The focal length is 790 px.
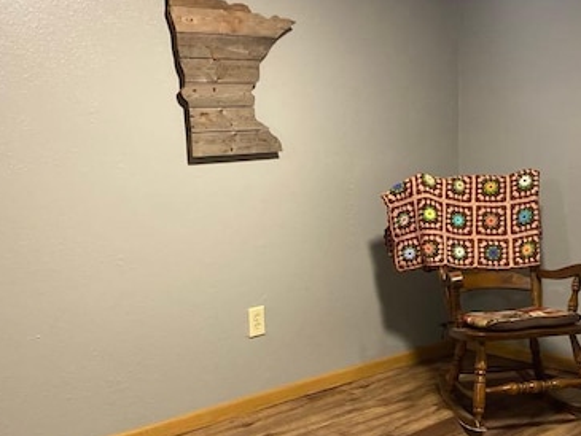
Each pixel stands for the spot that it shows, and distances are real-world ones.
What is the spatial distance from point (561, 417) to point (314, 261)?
1.16m

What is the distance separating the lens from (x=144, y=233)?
9.33 feet

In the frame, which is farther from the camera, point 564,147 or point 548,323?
point 564,147

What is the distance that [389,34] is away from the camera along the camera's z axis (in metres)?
3.52

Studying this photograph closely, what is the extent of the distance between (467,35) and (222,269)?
5.61 ft

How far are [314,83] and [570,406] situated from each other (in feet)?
5.36

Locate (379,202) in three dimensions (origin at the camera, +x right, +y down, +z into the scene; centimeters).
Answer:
(40, -7, 356)

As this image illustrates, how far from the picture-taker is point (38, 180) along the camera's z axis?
2603 mm

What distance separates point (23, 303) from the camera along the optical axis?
2.60 m

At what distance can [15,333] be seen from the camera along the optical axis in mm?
2590

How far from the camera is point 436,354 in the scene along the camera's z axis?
3791 mm

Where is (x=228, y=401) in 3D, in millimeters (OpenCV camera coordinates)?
(-239, 715, 3093)

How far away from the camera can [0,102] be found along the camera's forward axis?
2517 mm

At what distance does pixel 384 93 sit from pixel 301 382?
1321 mm

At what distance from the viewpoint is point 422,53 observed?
3663 millimetres

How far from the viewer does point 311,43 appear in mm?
3233

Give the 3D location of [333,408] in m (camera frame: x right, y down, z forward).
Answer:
(0.17, 0.76, 3.15)

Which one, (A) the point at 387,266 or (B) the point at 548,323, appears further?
(A) the point at 387,266

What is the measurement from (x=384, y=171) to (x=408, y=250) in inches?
22.3

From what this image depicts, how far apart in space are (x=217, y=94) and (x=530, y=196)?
131 centimetres
